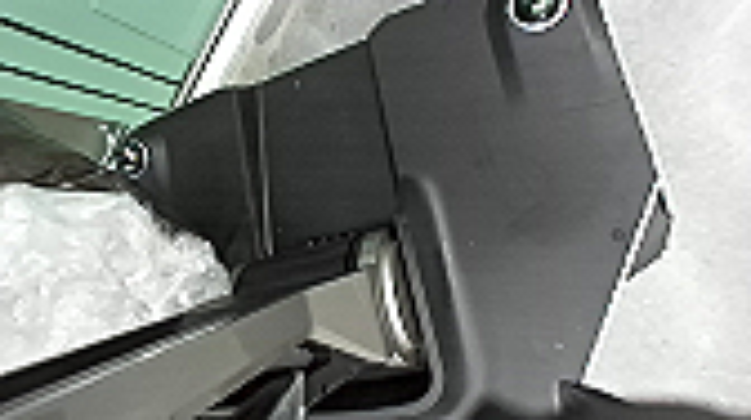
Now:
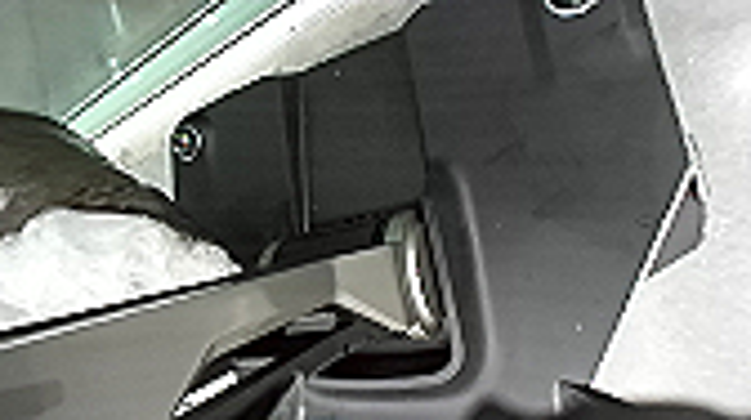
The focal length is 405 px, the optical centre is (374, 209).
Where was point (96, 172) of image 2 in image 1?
[59, 154]
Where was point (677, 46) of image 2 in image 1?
[631, 52]
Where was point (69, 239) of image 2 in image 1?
[35, 217]
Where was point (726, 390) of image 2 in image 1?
[702, 374]
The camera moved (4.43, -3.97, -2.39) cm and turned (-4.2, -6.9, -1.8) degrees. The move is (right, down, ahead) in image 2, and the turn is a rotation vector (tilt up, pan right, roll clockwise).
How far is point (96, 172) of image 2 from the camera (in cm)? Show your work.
In image 1: (59, 154)
Lens distortion: small
Without the rotation = (59, 154) rotated by (4.2, 6.9, 1.8) degrees = (130, 121)
Parallax in y = 121 − 172 = -51 px
Pixels from centre = 121 − 209 = -88 px
Depth = (focal length × move down − pixels from centre × move ahead) / parallax = (405 × (-3.97) − (-88) × (-2.39)) / (-51) = (-1607.85 − 210.32) / (-51) = -1818.17 / (-51) = 35.7 cm
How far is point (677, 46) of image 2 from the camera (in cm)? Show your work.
In image 1: (631, 52)
Lens distortion: small
Without the rotation = (631, 52) rotated by (4.2, 6.9, 1.8) degrees = (722, 10)
Parallax in x = 722 − 677 = 45 px
Pixels from centre = 722 − 374 = 348 px
Depth = (focal length × move right − pixels from centre × move ahead) / parallax = (405 × 4.43 − 348 × (-2.39)) / 45 = (1794.15 − (-831.72)) / 45 = 2625.87 / 45 = 58.4 cm
